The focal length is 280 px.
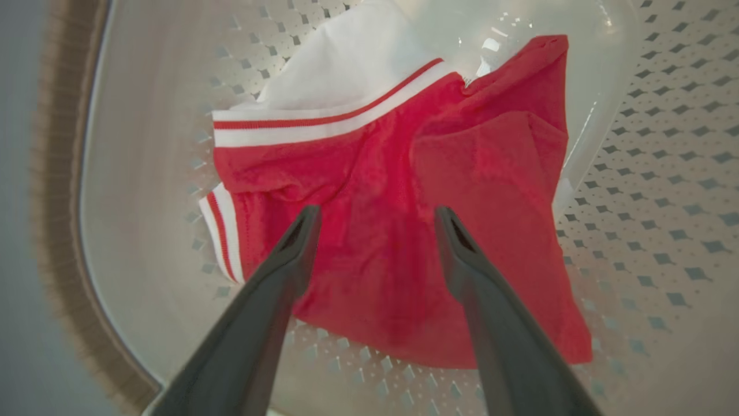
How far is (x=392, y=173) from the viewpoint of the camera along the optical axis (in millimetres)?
178

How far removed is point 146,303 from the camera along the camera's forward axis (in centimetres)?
10.0

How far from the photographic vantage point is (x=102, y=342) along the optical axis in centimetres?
8.6

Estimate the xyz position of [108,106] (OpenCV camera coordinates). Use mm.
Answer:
(-79, -28, 82)

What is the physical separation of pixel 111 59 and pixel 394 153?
13.8cm

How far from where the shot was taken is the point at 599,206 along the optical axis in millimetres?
172

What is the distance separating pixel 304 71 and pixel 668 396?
217 millimetres

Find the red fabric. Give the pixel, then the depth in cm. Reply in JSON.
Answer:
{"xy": [392, 190], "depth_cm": 17.6}

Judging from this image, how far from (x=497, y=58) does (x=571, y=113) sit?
0.064m

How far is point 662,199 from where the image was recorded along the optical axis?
0.452 feet

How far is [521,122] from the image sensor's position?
0.178 meters

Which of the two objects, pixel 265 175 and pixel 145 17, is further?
pixel 265 175

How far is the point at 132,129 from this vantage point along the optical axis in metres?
0.091

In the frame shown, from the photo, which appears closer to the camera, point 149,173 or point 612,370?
point 149,173

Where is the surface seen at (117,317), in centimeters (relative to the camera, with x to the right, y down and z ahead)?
(-8.5, 4.0, 9.1)

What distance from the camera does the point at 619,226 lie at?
0.509 ft

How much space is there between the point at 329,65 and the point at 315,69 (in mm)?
11

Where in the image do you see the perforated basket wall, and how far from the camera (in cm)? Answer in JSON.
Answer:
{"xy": [664, 174], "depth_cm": 14.2}

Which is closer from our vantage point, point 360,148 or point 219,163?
point 219,163
